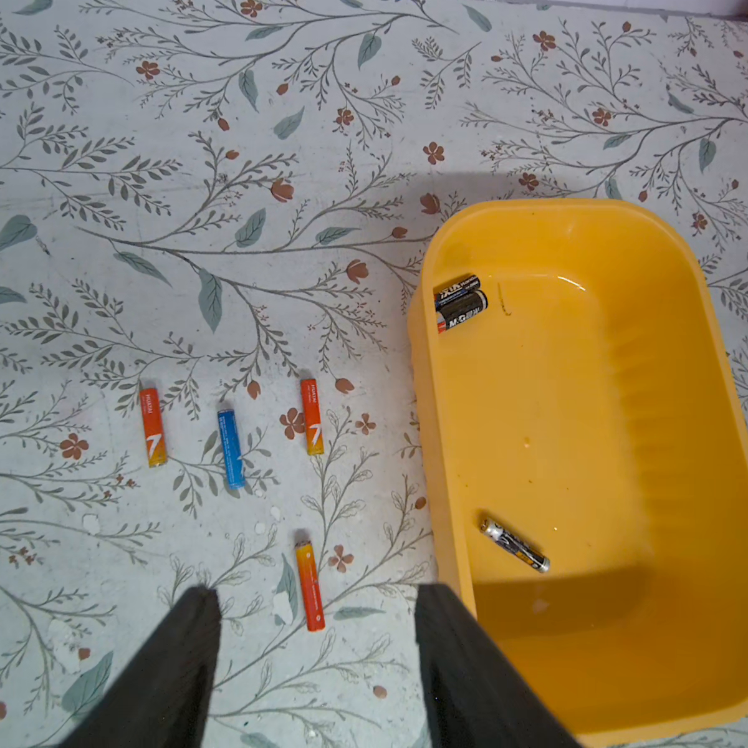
1. Does the end effector need a leftward or rightward shift to align with the black battery located at (x=467, y=305)?
Easy: right.
2. Does the end effector need a leftward or rightward shift to align with the small orange battery located at (x=309, y=580)?
Easy: left.
3. Does the end effector need a leftward or rightward shift to align with the blue battery located at (x=234, y=469)?
Easy: left.
4. The black battery located at (x=467, y=305): still ahead of the fingertips after they advance 40 cm in the direction they face? (Y/N)
N
5. Forward gap along the gripper's axis between gripper tips and the small orange battery located at (x=309, y=580)?
About 9.5 cm along the axis.
6. Ignoring left-right and up-down, how far ahead of the fingers along the gripper's pointing direction is the blue battery located at (x=234, y=469)?
12.7 cm.
